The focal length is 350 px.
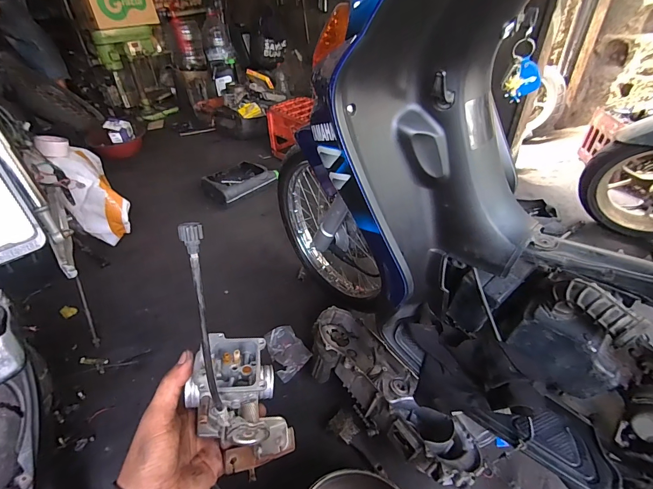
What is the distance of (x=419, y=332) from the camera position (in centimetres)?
66.2

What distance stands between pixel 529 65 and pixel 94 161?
52.05 inches

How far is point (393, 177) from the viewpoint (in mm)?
566

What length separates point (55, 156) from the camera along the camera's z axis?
1.037m

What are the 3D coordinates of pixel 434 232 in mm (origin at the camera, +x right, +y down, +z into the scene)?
(190, -21, 610)

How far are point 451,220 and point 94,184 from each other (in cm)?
104.3

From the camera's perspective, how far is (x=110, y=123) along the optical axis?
74.16 inches

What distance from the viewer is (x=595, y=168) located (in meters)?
1.321

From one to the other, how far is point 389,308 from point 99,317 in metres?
0.926

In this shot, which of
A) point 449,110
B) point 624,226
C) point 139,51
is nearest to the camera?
point 449,110

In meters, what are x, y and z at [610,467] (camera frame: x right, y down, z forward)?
(0.434, 0.341, 0.530)

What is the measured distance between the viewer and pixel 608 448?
1.824ft

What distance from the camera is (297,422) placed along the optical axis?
32.70 inches

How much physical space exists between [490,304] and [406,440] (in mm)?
349

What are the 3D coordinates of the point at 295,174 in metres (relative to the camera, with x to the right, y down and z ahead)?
(-0.092, -0.205, 1.009)

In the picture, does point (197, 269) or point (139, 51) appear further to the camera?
point (139, 51)

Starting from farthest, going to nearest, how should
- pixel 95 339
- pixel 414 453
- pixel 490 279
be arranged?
pixel 95 339 > pixel 414 453 > pixel 490 279

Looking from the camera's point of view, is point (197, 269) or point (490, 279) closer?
point (197, 269)

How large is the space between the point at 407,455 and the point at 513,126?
1585mm

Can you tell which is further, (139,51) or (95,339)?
(139,51)

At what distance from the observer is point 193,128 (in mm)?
2228

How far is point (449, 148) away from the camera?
54.7 cm

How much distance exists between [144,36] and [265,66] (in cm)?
76.9
